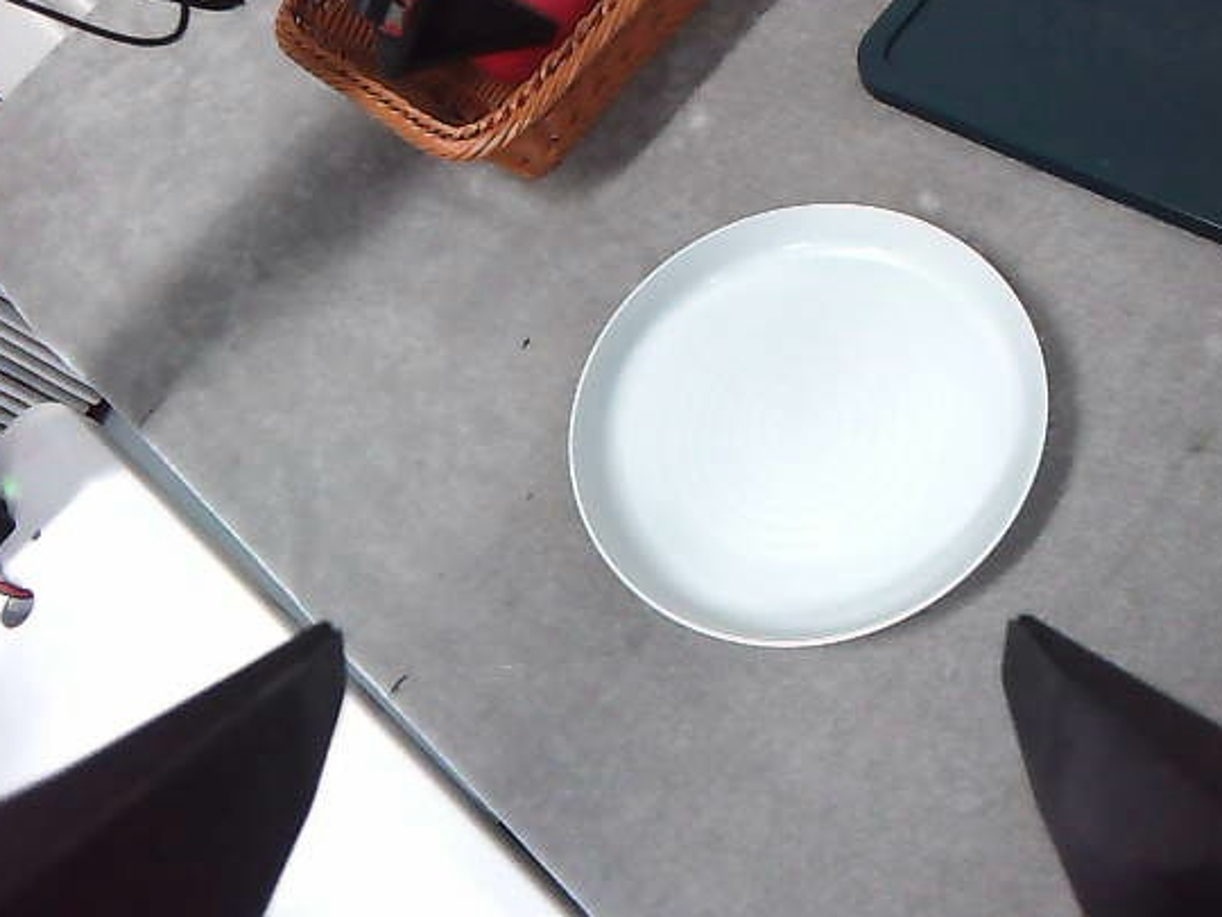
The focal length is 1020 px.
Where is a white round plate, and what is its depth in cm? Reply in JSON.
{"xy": [809, 420], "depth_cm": 40.3}
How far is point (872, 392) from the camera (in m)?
0.398
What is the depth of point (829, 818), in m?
0.343
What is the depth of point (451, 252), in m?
0.511
